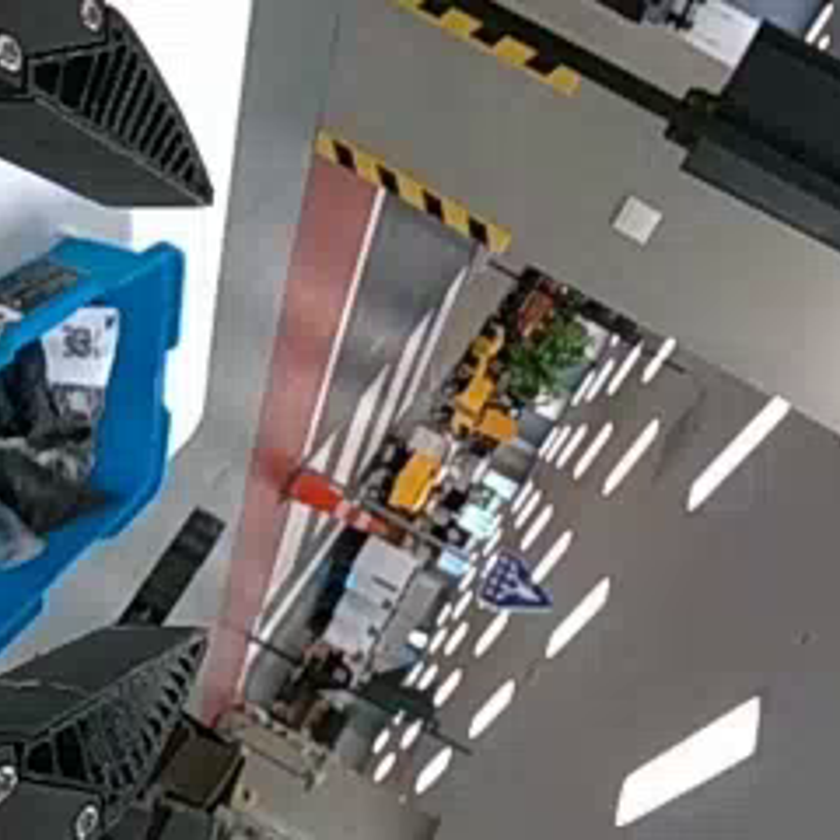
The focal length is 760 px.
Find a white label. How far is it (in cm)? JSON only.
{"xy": [78, 341], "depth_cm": 55.9}
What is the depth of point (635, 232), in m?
2.53
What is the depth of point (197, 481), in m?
3.58
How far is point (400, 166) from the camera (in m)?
2.71
